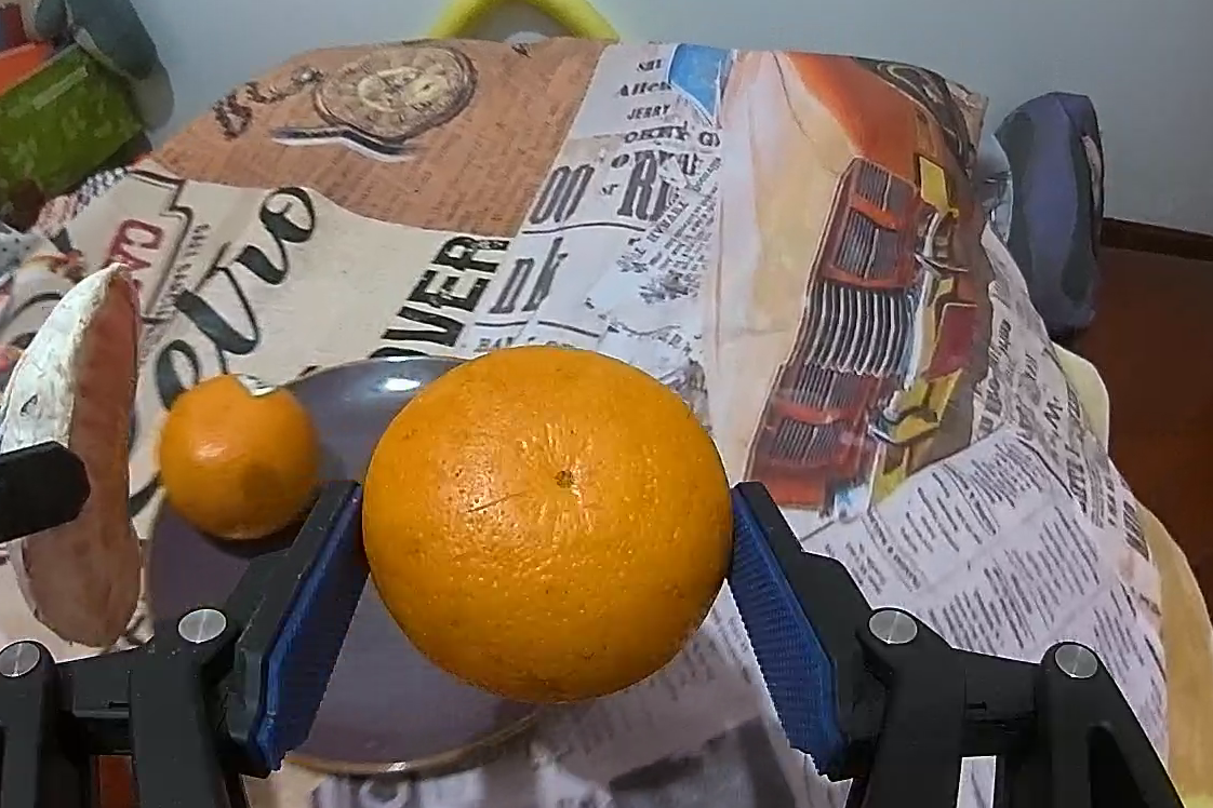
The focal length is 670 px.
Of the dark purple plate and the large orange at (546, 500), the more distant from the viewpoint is the dark purple plate.
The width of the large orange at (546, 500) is 5.8 cm.
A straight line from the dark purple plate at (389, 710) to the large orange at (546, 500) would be 14.9 cm long.
